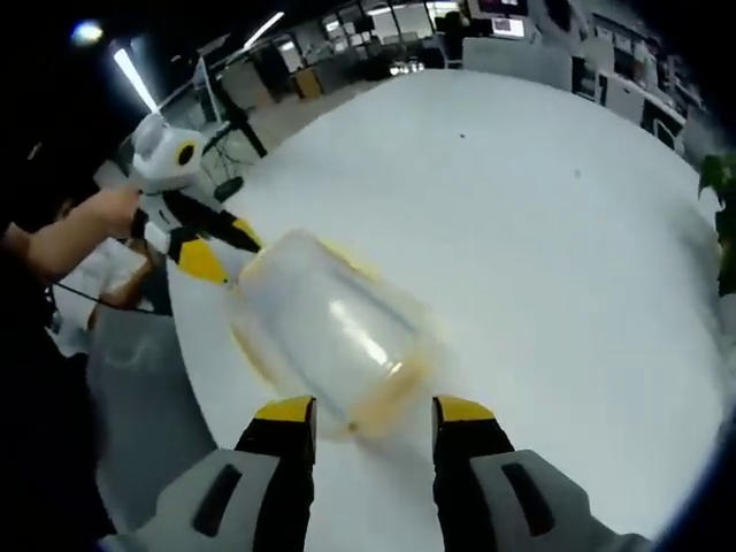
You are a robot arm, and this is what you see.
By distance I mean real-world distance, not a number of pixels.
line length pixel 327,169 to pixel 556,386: 0.46 metres
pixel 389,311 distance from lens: 0.23 metres
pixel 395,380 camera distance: 0.20 metres
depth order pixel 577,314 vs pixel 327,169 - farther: Pixel 327,169
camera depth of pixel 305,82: 3.28 metres
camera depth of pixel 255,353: 0.26 metres
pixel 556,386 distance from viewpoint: 0.15 metres
